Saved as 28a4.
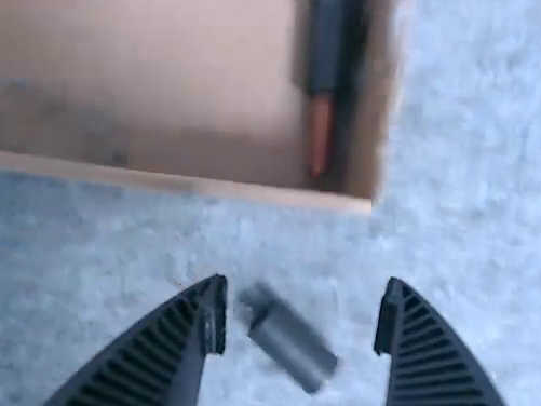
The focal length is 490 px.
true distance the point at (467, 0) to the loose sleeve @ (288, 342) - 5.9 inches
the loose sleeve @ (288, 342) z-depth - 6.9 inches
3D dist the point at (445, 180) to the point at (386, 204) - 1.0 inches
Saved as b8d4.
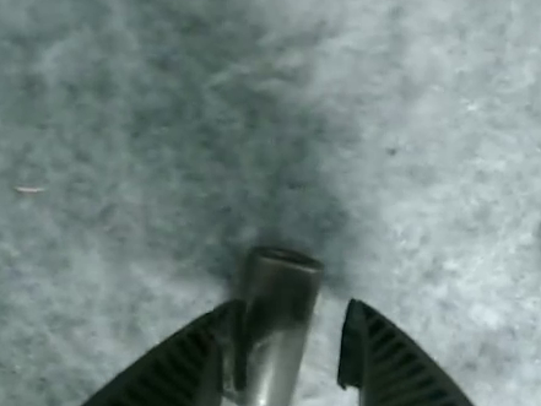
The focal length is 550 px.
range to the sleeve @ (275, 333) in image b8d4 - 4.7 inches
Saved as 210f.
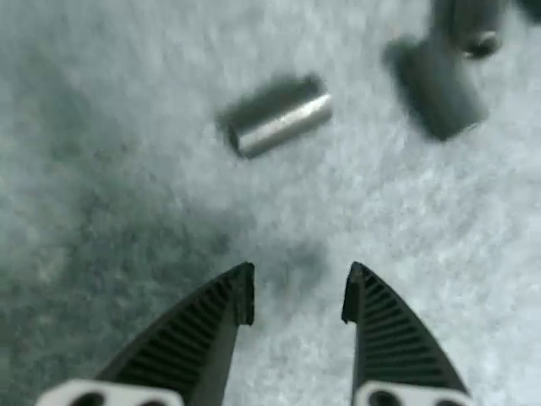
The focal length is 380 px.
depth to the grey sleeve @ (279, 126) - 5.0 inches
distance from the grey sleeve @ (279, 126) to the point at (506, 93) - 3.5 inches
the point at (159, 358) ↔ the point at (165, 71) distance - 4.0 inches
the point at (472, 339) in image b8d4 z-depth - 5.3 inches
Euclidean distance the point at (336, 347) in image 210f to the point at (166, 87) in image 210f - 4.4 inches
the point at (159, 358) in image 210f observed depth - 3.3 inches
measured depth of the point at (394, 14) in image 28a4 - 5.7 inches
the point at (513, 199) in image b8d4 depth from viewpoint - 5.2 inches
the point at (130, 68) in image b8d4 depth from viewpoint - 5.1 inches
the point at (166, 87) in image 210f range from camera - 5.5 inches
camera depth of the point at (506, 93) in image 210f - 5.6 inches
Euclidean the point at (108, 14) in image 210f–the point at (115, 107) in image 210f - 1.4 inches
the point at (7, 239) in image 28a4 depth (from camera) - 7.5 inches
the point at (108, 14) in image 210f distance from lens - 5.6 inches
